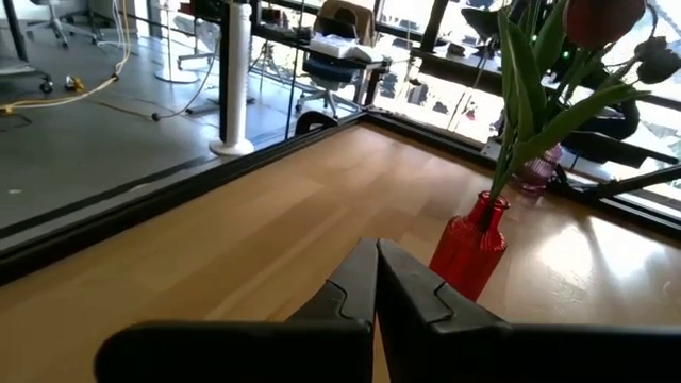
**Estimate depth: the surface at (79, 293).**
290 millimeters

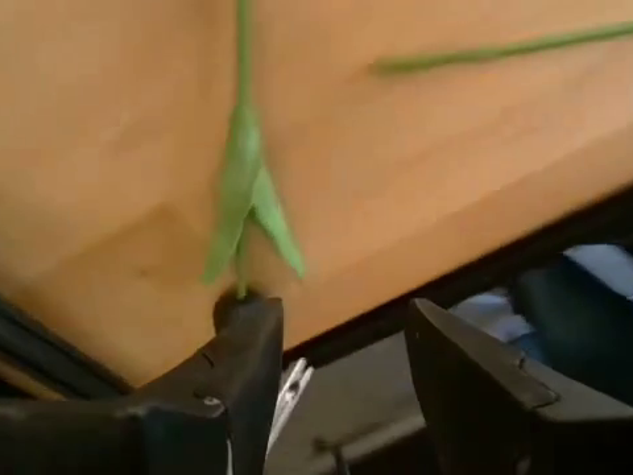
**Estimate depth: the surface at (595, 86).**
227 millimeters

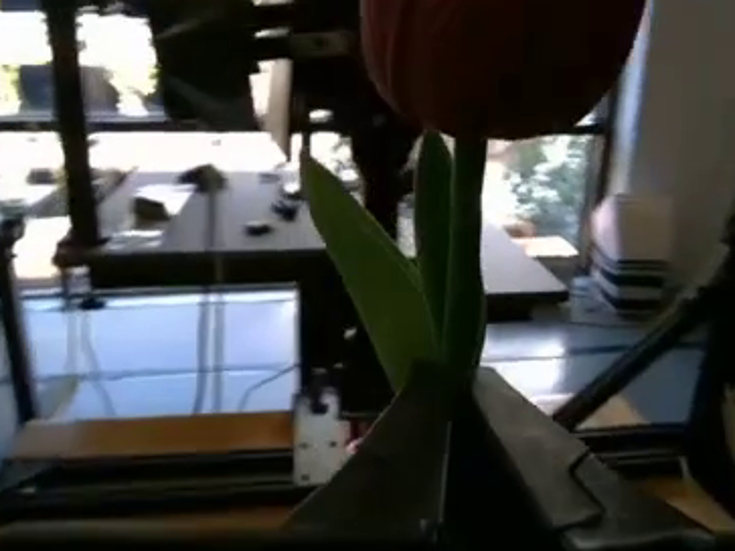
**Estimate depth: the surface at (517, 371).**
2806 millimeters

